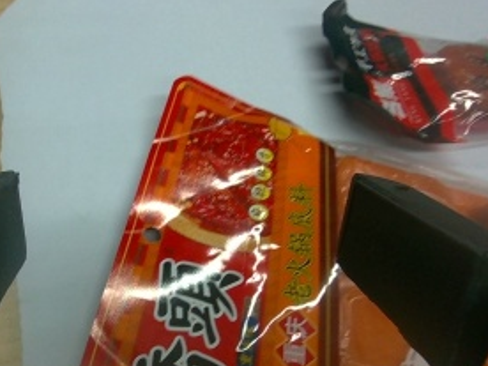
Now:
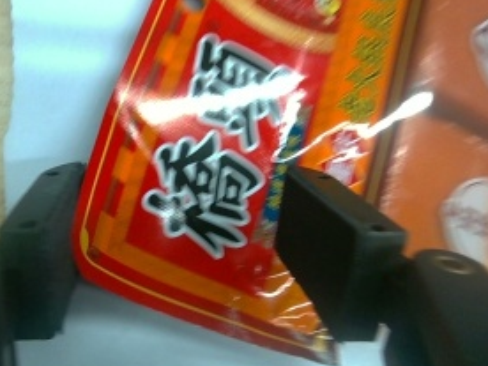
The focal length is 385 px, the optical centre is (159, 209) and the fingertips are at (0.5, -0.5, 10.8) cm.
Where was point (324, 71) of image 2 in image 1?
[265, 267]
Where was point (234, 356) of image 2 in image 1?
out of view
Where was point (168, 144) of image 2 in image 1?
[142, 355]
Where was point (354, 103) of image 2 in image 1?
[295, 289]
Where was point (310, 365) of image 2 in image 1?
out of view
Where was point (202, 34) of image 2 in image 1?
[160, 260]
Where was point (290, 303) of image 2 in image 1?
out of view
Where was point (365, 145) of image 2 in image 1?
[311, 326]
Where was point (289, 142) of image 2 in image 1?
[247, 333]
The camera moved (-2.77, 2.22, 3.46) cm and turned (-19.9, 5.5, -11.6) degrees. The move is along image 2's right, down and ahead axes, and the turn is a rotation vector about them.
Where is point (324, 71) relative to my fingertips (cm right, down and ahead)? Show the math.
Match in image 1: (265, 267)
Lens distortion: small
Without the rotation = (265, 267) rotated by (19.9, -5.5, 11.6) degrees = (226, 149)
Disparity in x = 226 - 324 = -98 px
Pixels from centre = 226 - 159 = 67 px
Depth = (focal length * move right - pixels from centre * move ahead) / disparity = (385 * (-2.77) - 67 * 3.46) / (-98) = (-1066.45 - 231.82) / (-98) = -1298.27 / (-98) = 13.2 cm
Right of the camera = (x - centre x) * depth / focal length = (324 - 159) * 13.2 / 385 = 5.7 cm
Down from the camera = (y - centre y) * depth / focal length = (71 - 209) * 13.2 / 385 = -4.7 cm
From the fingertips = (right, down, depth) - fingertips = (5.7, -4.7, 13.2) - (0.5, -0.5, 10.8) = (5.2, -4.2, 2.4) cm
Would the fingertips close on that exact spot? no
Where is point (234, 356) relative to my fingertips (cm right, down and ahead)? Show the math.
Match in image 1: out of view, so can't triangulate
Estimated depth ≈ 11.8 cm
Right of the camera = (x - centre x) * depth / focal length = (234 - 159) * 11.8 / 385 = 2.3 cm
Down from the camera = (y - centre y) * depth / focal length = (356 - 209) * 11.8 / 385 = 4.5 cm
From the fingertips = (right, down, depth) - fingertips = (2.3, 4.5, 11.8) - (0.5, -0.5, 10.8) = (1.8, 5.0, 1.0) cm
Would the fingertips close on that exact spot? no
